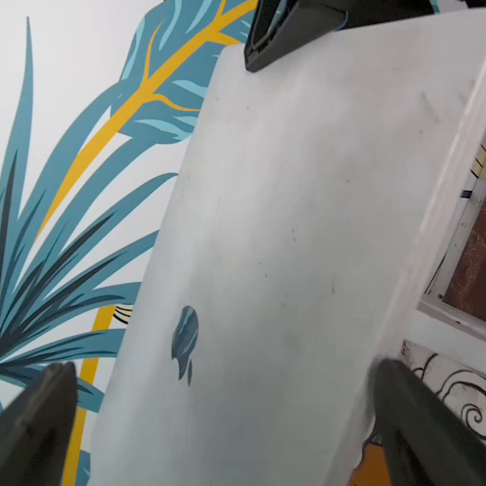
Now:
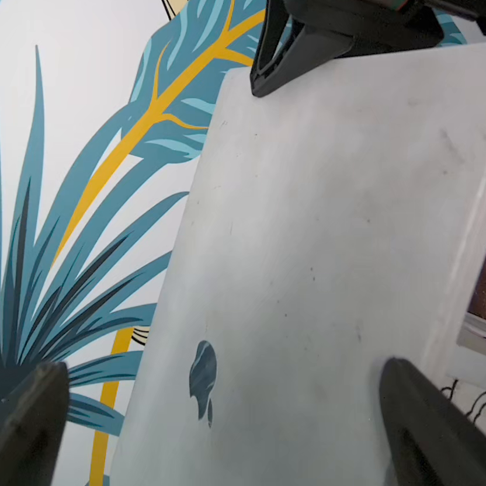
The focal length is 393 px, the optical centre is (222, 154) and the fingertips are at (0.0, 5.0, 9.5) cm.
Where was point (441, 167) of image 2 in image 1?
[418, 128]
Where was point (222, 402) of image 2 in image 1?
[202, 360]
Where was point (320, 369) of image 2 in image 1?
[296, 322]
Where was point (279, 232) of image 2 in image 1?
[266, 200]
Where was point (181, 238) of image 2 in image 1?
[169, 214]
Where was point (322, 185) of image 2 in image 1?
[308, 151]
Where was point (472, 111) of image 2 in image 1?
[450, 73]
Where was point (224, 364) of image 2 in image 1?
[205, 326]
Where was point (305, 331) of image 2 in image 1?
[284, 288]
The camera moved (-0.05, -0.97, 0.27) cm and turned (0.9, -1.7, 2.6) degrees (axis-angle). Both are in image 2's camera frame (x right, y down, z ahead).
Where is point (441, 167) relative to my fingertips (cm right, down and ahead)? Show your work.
In image 1: (418, 128)
Lens distortion: small
Corrected for the turn = (418, 128) rotated by (-0.9, 1.7, -2.6) degrees = (431, 125)
Shift in y = 125 - 167 = -42 px
Pixels from centre = 125 - 154 = -29 px
Depth = (focal length * move down - pixels from centre * move ahead) / shift = (393 * (-0.97) - (-29) * 0.27) / (-42) = (-381.21 - (-7.83)) / (-42) = -373.38 / (-42) = 8.9 cm
Right of the camera = (x - centre x) * depth / focal length = (441 - 222) * 8.9 / 393 = 5.0 cm
Down from the camera = (y - centre y) * depth / focal length = (167 - 154) * 8.9 / 393 = 0.3 cm
Offset = (right, down, depth) - fingertips = (5.0, 0.3, 8.9) - (0.0, 5.0, 9.5) = (5.0, -4.7, -0.6) cm
Between the fingers? no
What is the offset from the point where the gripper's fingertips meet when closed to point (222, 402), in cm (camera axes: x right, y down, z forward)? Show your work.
In image 1: (202, 360)
Lens distortion: small, but non-square pixels can throw off triangulation
Estimated depth ≈ 16.7 cm
Right of the camera ≈ 0.0 cm
Down from the camera ≈ 9.9 cm
Offset = (right, down, depth) - fingertips = (0.0, 9.9, 16.7) - (0.0, 5.0, 9.5) = (0.0, 4.9, 7.2) cm
Between the fingers? no
